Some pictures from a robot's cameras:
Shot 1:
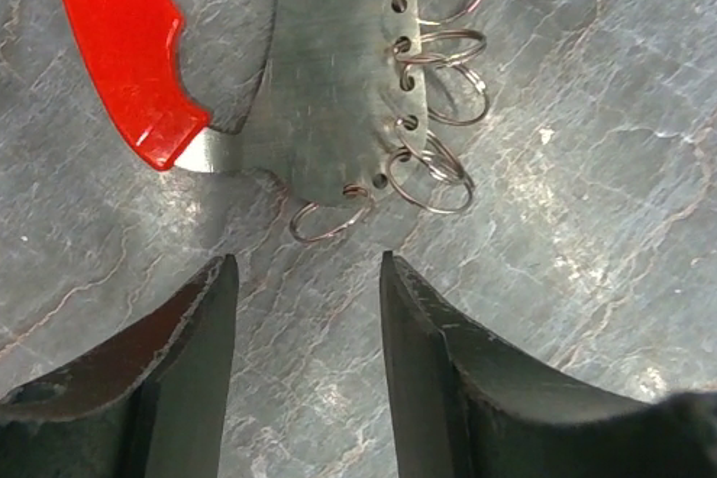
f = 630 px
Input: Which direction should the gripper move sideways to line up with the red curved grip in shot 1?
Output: Left.
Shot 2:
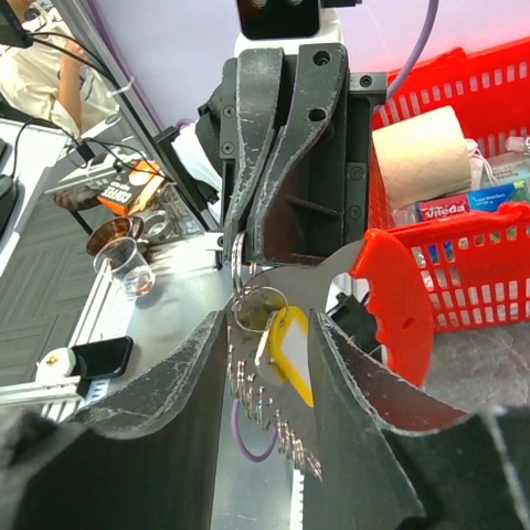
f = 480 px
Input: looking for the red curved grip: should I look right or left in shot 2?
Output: Right.
